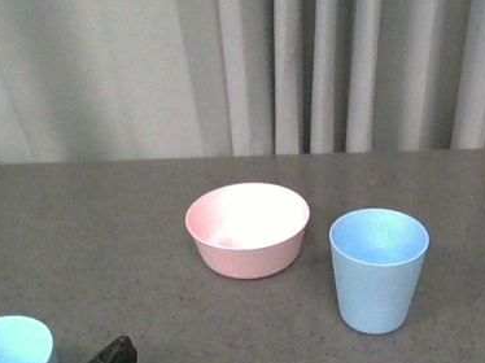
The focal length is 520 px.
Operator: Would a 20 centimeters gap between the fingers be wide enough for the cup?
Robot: yes
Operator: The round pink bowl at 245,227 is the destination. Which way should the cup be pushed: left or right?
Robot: left
